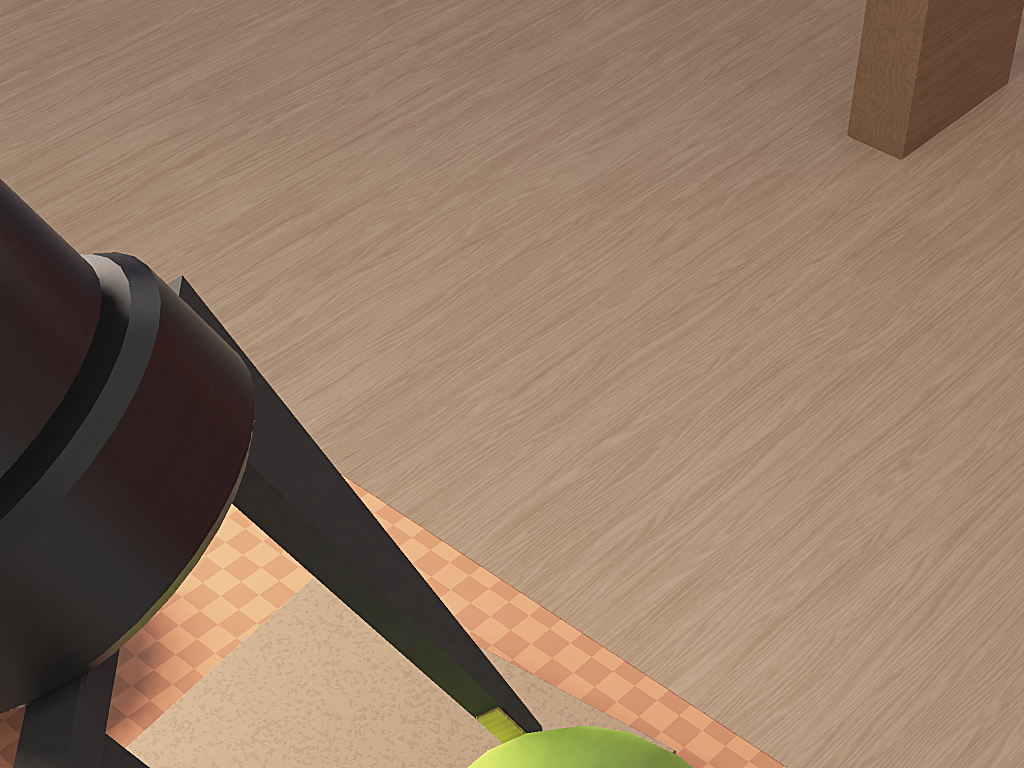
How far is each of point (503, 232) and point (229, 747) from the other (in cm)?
194.4

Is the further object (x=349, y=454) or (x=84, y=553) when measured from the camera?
(x=349, y=454)

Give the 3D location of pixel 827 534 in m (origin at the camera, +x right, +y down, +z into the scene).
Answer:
(0.368, 0.176, 2.245)

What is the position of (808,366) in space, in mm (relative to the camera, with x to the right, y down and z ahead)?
(383, -23, 2484)

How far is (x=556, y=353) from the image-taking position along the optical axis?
8.195ft

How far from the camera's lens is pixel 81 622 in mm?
259

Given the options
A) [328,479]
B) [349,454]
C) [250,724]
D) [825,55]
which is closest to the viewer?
[328,479]

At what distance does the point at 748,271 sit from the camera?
2.642 metres

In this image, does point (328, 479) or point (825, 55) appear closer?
point (328, 479)

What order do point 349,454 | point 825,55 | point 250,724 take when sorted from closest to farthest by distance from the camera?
point 250,724 < point 349,454 < point 825,55

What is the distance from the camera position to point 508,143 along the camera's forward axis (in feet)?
9.462

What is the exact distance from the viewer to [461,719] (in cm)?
81.2

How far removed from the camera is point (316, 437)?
2365mm

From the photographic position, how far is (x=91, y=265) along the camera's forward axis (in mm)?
287

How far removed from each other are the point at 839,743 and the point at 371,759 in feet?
4.238

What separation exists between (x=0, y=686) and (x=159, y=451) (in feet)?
0.129

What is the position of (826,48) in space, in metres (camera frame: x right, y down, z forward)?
(0.509, -0.543, 3.114)

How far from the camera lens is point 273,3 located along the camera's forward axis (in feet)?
10.519

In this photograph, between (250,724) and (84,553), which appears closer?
(84,553)

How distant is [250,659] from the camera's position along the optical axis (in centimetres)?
83.7

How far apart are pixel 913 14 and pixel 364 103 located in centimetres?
83.8

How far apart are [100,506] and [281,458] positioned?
9.2 cm

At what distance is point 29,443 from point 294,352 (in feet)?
7.382
